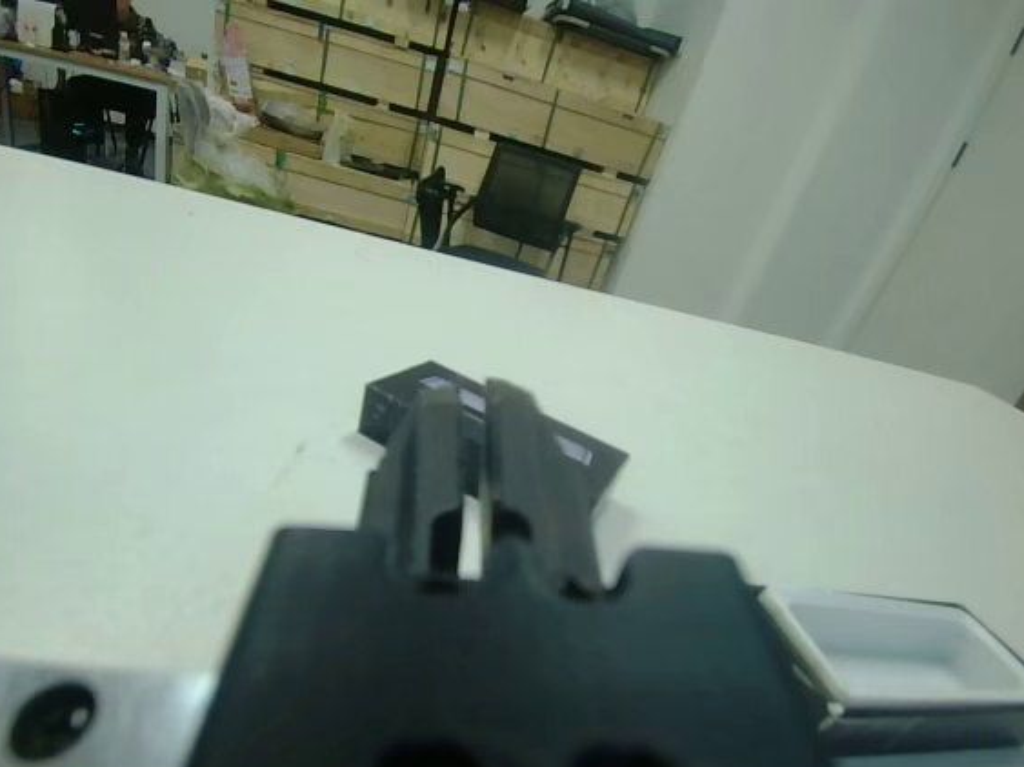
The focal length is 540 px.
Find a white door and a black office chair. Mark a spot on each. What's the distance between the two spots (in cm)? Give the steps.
White door: at (993, 200), depth: about 202.1 cm
Black office chair: at (510, 193), depth: about 219.4 cm
Gap in the image plane: about 187.7 cm
Depth gap = 219.4 - 202.1 = 17.3 cm
Total distance = sqrt(gap in the image plane^2 + depth gap^2) = sqrt(187.7^2 + 17.3^2) = 188.5 cm
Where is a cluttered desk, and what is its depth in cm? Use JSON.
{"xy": [26, 57], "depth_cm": 231.1}
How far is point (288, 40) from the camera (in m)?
2.294
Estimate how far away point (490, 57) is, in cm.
238.3
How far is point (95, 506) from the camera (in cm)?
16.9
